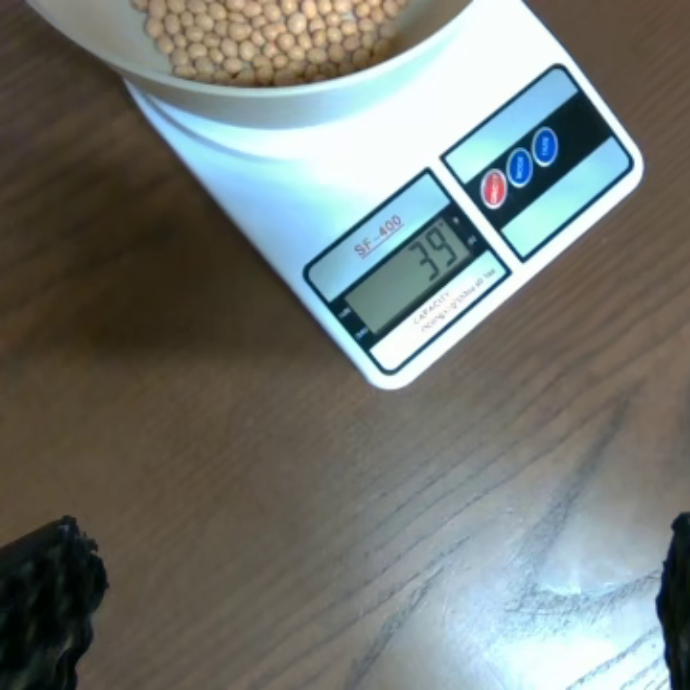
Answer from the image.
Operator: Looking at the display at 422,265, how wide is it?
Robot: around 0.020 meters
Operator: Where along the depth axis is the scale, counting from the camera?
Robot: around 0.251 meters
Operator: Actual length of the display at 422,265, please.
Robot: around 0.052 meters
